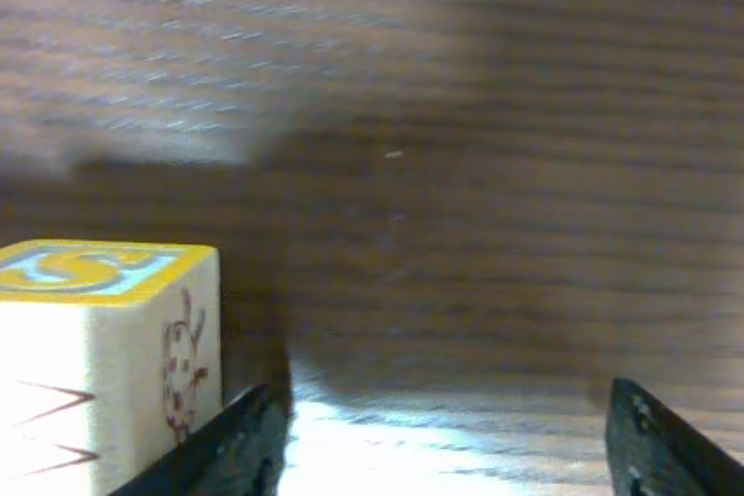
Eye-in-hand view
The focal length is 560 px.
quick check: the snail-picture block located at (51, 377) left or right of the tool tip Left.
